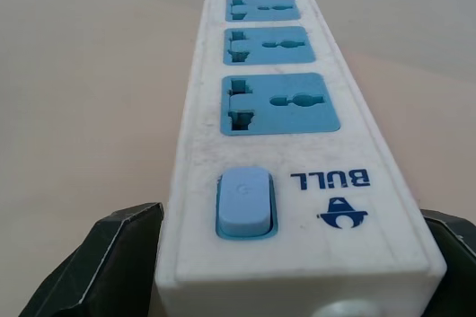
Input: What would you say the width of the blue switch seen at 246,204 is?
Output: 0.011m.
